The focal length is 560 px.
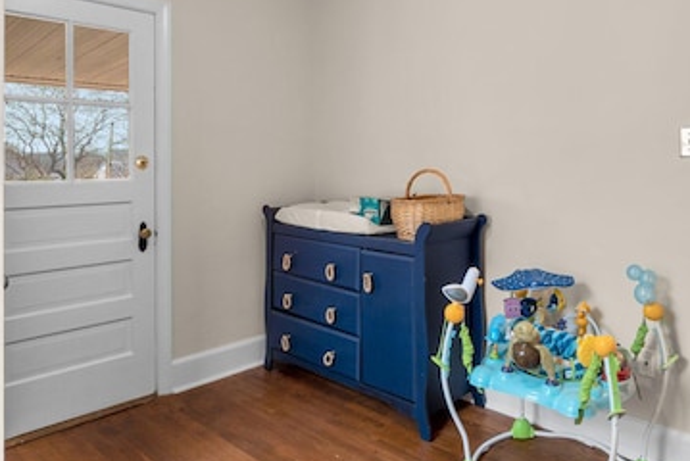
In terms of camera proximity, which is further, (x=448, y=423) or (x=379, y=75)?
(x=379, y=75)

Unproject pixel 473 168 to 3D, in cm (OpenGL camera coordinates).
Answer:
(65, 32, -272)

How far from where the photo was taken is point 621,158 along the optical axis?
2.14 m

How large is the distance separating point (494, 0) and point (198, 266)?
6.90 ft

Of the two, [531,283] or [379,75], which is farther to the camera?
[379,75]

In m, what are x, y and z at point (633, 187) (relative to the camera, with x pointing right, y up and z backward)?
(1.18, 0.17, -2.12)

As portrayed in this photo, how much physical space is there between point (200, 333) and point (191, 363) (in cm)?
16

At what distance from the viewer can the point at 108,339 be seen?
301 cm

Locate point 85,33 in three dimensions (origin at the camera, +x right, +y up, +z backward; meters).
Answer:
(-1.19, 0.94, -2.77)

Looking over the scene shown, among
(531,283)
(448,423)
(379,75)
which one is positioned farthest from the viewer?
(379,75)

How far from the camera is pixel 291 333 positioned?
323 cm

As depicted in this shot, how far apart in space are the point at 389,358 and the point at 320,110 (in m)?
1.68

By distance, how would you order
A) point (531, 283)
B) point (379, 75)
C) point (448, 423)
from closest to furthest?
point (531, 283) → point (448, 423) → point (379, 75)

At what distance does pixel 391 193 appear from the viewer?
3204 mm

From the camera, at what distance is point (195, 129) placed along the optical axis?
3.13 metres

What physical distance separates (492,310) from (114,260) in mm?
1869

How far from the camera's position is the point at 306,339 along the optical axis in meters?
3.13

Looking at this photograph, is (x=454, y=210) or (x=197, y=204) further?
(x=197, y=204)

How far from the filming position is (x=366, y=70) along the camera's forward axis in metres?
3.24

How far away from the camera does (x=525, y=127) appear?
2469 mm

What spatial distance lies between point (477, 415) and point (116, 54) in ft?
8.11

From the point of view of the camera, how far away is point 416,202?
2.51m

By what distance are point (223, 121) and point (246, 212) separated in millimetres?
540
